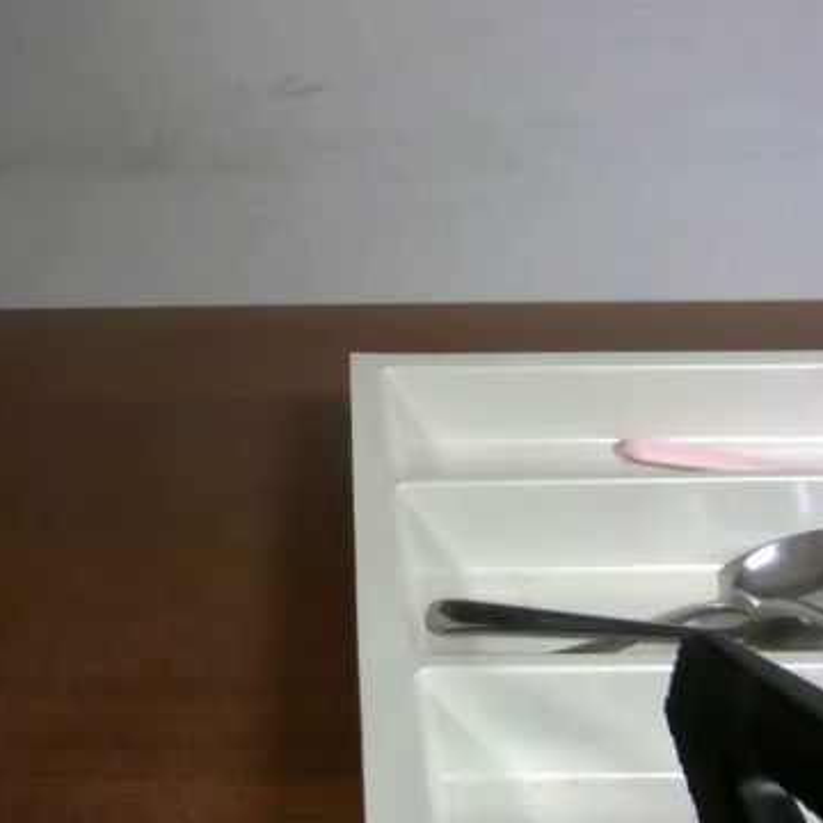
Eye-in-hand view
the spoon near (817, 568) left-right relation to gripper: Right.
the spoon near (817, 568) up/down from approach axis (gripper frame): Down by 13.8 cm.
